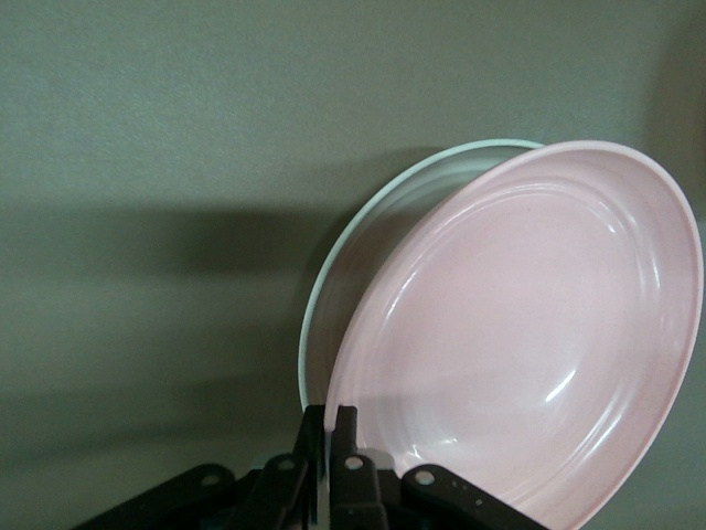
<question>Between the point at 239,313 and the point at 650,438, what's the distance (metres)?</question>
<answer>0.20 metres</answer>
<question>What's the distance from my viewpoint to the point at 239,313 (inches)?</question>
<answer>It's roughly 8 inches from the lens.</answer>
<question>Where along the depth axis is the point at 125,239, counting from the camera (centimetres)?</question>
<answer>17 centimetres or so.</answer>
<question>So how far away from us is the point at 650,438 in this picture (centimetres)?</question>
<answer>About 20 centimetres.</answer>
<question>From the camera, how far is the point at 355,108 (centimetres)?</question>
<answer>About 19 centimetres.</answer>
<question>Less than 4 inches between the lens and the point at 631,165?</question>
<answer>No</answer>
